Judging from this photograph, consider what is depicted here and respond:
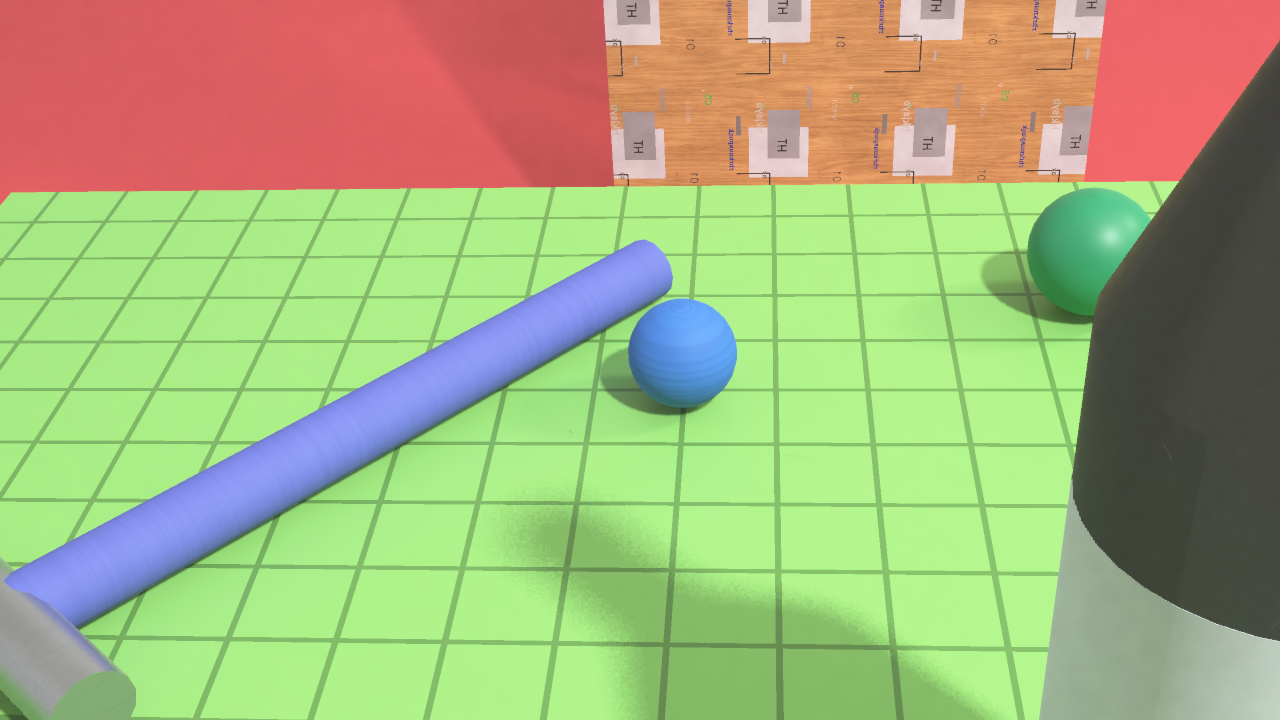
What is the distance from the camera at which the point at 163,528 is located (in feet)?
1.644

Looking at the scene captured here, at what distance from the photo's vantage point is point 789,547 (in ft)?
1.687

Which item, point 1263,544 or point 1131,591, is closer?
point 1263,544

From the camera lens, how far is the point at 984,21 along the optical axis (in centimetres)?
175.9

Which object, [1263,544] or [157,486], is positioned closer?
[1263,544]

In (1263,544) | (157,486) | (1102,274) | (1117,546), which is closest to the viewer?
(1263,544)

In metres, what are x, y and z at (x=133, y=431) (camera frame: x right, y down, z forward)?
(-0.188, 0.026, 0.586)

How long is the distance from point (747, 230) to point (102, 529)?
1.024 feet

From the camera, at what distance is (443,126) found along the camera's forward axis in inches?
97.79

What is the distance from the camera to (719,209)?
711mm

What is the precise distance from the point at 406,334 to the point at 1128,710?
39.9 centimetres

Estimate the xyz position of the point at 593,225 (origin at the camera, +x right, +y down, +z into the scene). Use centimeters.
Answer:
(-2.1, -6.0, 70.3)

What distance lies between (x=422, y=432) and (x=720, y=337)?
0.370ft

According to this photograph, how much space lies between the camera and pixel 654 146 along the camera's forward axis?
187.0 cm

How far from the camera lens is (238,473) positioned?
0.520 metres

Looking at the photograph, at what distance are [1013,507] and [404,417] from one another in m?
0.211

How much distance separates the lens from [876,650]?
0.473 meters

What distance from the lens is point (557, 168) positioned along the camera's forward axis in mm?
2343

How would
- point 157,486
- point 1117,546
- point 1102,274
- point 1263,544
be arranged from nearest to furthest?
point 1263,544
point 1117,546
point 157,486
point 1102,274

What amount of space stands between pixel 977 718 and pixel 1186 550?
0.201 metres

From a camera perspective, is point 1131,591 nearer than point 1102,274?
Yes

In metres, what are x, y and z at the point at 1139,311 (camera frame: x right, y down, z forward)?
(0.083, -0.008, 0.261)

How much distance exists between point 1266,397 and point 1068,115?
5.403 feet
